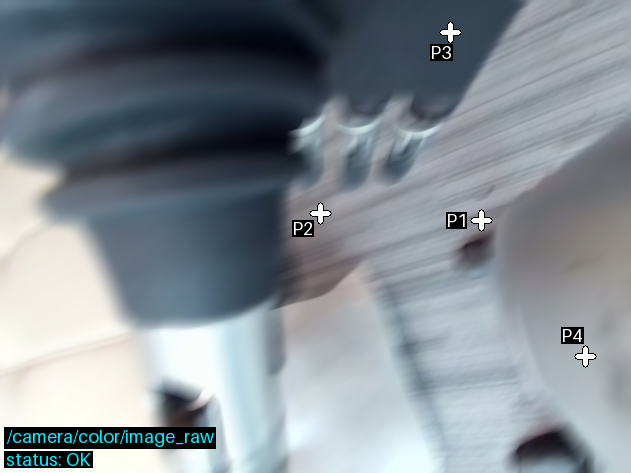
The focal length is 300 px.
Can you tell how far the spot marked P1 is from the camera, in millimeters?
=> Close to 515 mm.
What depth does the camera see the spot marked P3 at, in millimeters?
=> The depth is 61 mm.
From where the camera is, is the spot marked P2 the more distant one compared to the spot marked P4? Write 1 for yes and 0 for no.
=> 1
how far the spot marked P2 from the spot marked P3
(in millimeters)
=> Approximately 594 mm.
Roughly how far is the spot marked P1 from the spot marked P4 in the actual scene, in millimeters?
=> The distance is about 438 mm.
